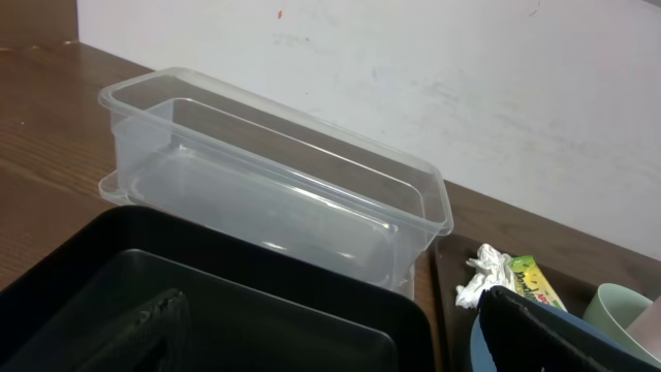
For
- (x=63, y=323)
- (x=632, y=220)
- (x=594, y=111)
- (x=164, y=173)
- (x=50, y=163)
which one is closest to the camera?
(x=63, y=323)

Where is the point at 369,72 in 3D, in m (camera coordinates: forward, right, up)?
(0.563, 0.060, 0.192)

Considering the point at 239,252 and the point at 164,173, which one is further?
the point at 164,173

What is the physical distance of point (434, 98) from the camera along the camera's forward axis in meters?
0.567

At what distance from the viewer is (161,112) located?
364mm

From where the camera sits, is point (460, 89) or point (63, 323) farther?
point (460, 89)

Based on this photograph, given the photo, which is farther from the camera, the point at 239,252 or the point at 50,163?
the point at 50,163

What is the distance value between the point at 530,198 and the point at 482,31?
317mm

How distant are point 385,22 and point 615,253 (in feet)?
1.886

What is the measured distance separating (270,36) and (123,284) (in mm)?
451

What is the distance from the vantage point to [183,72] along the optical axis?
37.0 cm

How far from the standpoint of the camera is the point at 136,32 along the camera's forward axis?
0.590 meters

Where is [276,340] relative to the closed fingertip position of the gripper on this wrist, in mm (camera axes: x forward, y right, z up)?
(164, -43, -85)

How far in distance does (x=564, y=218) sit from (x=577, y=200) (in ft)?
0.136

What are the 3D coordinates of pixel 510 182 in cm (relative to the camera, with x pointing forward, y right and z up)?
(61.6, 32.7, 0.9)

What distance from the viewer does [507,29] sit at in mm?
504

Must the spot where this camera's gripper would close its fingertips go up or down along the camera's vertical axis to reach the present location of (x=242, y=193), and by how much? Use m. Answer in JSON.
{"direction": "up", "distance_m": 0.028}

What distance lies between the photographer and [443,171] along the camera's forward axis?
2.052 feet

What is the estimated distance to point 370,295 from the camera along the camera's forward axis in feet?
0.929

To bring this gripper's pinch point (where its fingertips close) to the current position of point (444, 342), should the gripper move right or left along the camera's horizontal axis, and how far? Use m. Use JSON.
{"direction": "right", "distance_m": 0.105}

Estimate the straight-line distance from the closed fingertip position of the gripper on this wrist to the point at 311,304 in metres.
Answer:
0.209

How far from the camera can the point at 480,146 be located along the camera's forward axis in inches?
23.33

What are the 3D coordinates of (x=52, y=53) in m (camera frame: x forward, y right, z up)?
(0.539, -0.457, 0.217)

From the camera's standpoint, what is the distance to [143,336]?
0.247 feet

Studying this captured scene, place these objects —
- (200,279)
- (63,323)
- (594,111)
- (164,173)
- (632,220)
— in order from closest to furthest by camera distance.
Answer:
(63,323) → (200,279) → (164,173) → (594,111) → (632,220)

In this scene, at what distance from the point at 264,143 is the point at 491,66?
0.383 meters

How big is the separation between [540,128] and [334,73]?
362 mm
